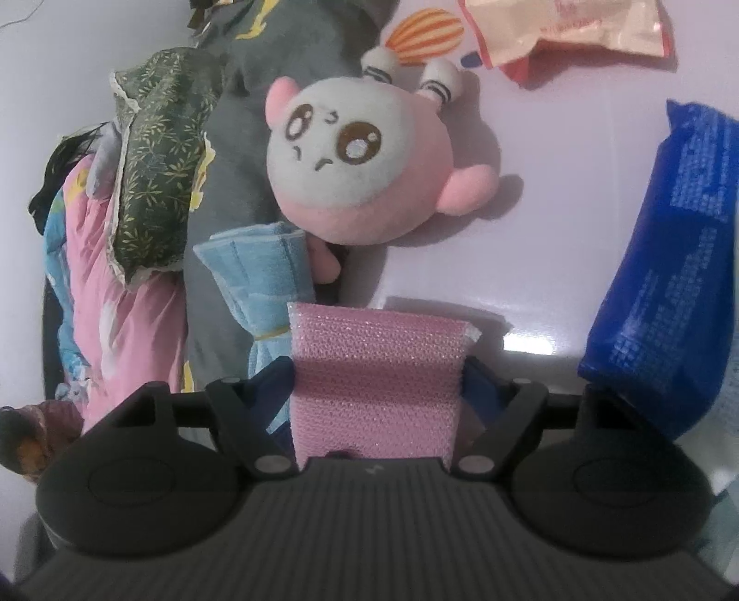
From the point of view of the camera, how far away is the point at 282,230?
166mm

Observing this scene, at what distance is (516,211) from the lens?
0.159 metres

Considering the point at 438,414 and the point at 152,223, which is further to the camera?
the point at 152,223

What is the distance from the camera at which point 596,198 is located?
0.134 m

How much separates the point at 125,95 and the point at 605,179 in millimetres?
714

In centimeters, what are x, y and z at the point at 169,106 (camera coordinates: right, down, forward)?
(-28.1, -24.4, 35.7)

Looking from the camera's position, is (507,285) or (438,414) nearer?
(438,414)

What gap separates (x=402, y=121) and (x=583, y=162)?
3.53 inches

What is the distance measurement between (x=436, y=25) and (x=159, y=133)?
0.351 meters

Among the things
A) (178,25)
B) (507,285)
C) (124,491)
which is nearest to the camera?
(124,491)

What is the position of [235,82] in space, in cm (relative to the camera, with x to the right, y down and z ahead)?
(-11.7, -16.8, 23.1)

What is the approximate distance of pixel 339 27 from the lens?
0.183 meters

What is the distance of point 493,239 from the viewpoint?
0.164 m

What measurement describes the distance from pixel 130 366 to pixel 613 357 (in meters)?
0.424

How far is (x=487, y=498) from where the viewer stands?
48 millimetres

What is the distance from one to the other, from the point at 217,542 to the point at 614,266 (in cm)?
16.5

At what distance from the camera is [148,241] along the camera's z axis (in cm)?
30.6

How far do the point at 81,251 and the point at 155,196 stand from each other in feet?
1.244

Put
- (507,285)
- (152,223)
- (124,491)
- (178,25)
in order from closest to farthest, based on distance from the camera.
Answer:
(124,491) → (507,285) → (152,223) → (178,25)

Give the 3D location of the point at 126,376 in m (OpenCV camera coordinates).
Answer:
(-0.286, 0.101, 0.309)

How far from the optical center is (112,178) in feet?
1.781

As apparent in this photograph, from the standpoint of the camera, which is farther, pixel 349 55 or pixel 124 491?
pixel 349 55

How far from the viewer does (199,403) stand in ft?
0.255
